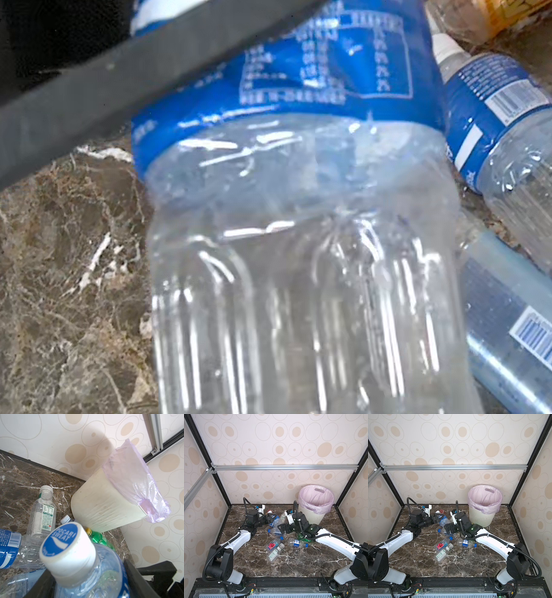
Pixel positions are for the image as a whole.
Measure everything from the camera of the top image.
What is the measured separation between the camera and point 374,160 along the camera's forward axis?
0.333 ft

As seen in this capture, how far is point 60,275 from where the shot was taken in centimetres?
45.5

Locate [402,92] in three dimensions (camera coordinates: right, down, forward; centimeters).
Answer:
(2.4, -2.0, 10.4)

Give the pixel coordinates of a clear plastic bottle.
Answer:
(314, 320)

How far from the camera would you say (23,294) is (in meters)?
0.464

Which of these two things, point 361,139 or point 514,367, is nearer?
point 361,139

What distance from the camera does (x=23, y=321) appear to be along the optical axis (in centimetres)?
45.4

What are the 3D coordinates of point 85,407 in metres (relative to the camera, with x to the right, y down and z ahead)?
(-0.112, 0.115, 0.403)

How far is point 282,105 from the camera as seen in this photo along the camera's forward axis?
0.101 meters

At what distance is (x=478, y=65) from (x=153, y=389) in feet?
0.874

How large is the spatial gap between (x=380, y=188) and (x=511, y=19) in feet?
0.938

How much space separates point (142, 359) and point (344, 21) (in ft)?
1.081

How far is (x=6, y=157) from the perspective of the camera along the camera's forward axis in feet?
0.330

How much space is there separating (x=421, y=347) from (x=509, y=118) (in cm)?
20.3

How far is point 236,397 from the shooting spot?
3.84 inches

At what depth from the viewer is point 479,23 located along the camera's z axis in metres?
0.329
